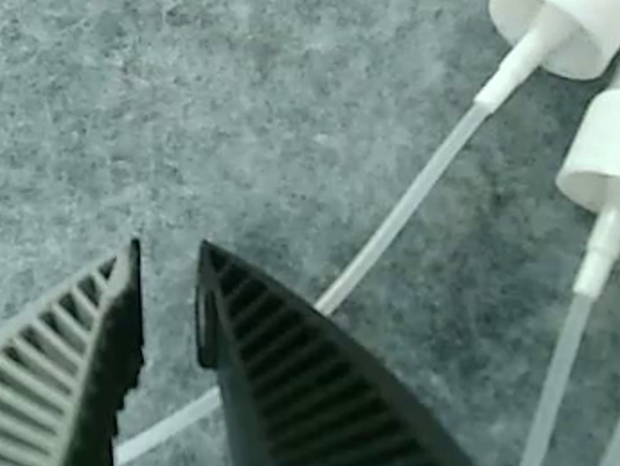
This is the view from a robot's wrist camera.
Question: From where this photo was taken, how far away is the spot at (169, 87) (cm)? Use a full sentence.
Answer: Seen from the camera, the spot at (169, 87) lies at a depth of 14.8 centimeters.

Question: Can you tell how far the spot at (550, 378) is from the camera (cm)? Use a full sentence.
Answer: The spot at (550, 378) sits 14.4 centimeters from the camera.

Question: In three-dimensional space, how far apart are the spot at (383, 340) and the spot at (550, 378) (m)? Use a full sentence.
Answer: distance from the spot at (383, 340) to the spot at (550, 378) is roughly 0.028 meters

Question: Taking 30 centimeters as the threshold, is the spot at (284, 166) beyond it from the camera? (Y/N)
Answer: N

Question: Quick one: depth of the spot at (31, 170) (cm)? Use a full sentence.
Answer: Measured from the camera, the spot at (31, 170) is 14.5 centimeters away.

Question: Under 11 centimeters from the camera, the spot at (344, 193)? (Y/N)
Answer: N

